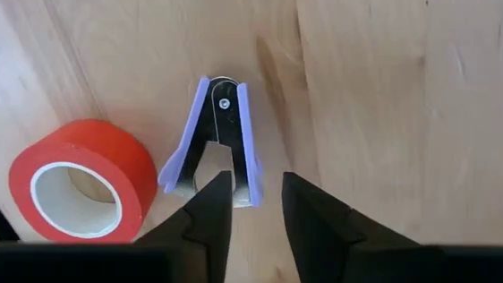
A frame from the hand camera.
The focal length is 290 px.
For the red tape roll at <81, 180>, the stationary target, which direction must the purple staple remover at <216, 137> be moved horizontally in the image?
Left
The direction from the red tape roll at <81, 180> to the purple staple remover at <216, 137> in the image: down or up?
Up
